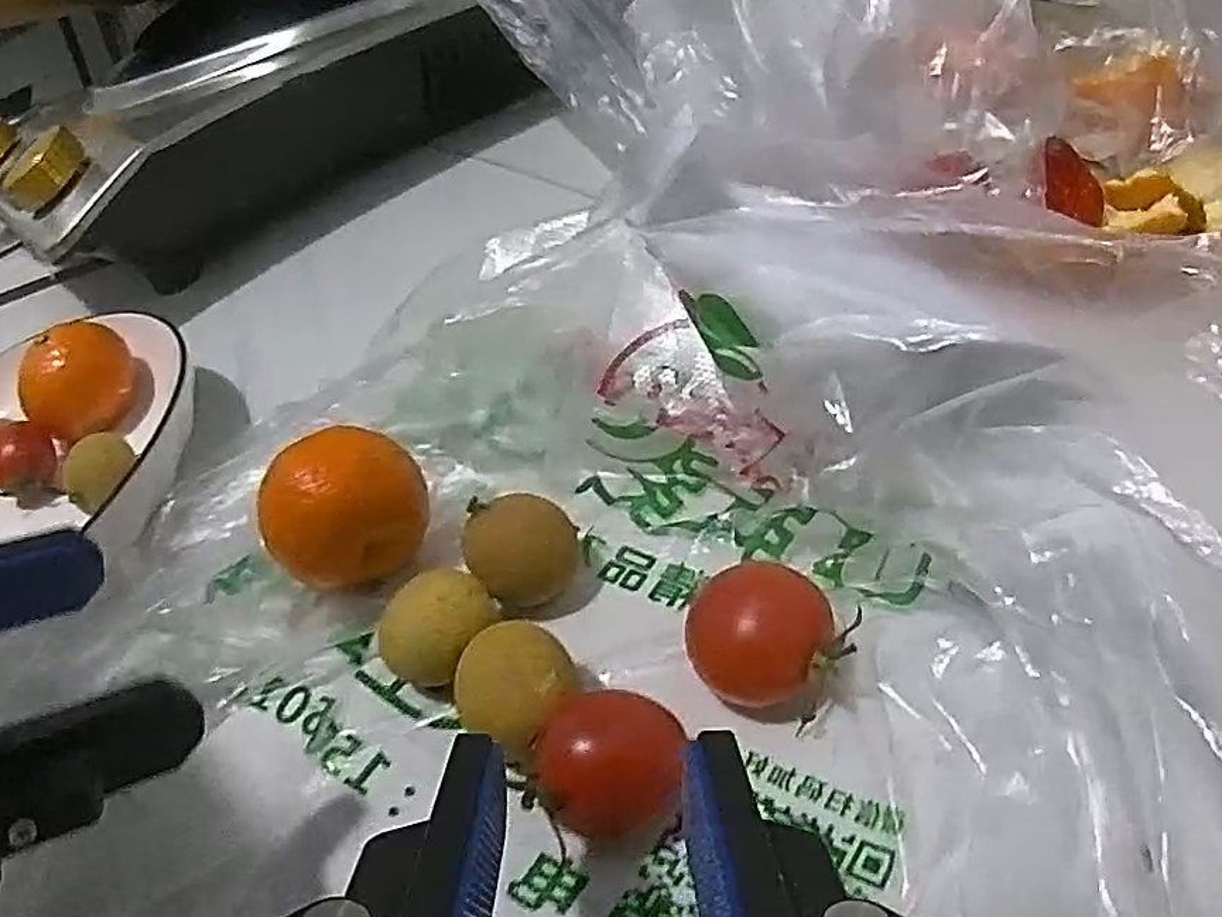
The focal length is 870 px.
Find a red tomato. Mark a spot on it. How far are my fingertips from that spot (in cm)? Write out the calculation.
Where the fingertips would meet: pixel (600, 766), depth ~ 12.9 cm
Red tomato: pixel (608, 755), depth ~ 14.1 cm
Ahead = object depth - fingertip depth = 14.1 - 12.9 = 1.2 cm
Right of the fingertips ~ 0.1 cm
Down from the fingertips ~ 0.1 cm
Distance = sqrt(ahead**2 + right**2 + down**2) = sqrt(1.2**2 + 0.1**2 + 0.1**2) = 1.2 cm
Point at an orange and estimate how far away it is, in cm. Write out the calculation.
Pixel: (341, 493)
Opposite edges: (317, 432), (367, 583)
Span in pixels = sqrt((367 - 317)**2 + (583 - 432)**2) = 159 px
Actual span ~ 3.7 cm
Depth = focal length * actual span / span in pixels = 870 * 3.7 / 159 = 20.2 cm
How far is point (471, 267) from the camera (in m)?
0.226
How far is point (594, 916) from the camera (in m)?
0.144
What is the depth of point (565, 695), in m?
0.155
